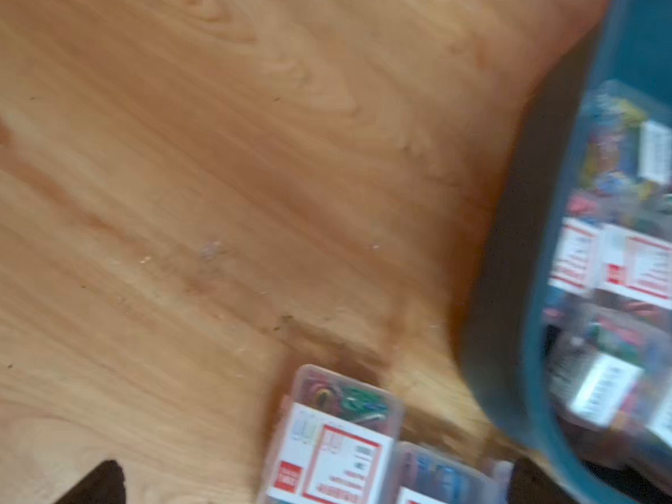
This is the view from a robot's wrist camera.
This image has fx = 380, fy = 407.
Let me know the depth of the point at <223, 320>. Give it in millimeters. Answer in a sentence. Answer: Along the camera's viewing axis, the point at <223, 320> is 185 mm out.
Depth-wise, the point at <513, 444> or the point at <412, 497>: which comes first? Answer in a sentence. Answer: Weighing the point at <513, 444> against the point at <412, 497> for camera distance, the nearer is the point at <412, 497>.
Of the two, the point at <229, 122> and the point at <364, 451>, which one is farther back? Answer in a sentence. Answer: Of the two, the point at <229, 122> and the point at <364, 451>, the farther is the point at <229, 122>.
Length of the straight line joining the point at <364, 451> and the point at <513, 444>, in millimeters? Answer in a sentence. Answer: Between the point at <364, 451> and the point at <513, 444>, the distance is 98 mm.
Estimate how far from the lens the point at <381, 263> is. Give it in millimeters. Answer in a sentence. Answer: The depth at the point at <381, 263> is 213 mm.
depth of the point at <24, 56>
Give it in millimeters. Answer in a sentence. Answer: The point at <24, 56> has a depth from the camera of 180 mm.
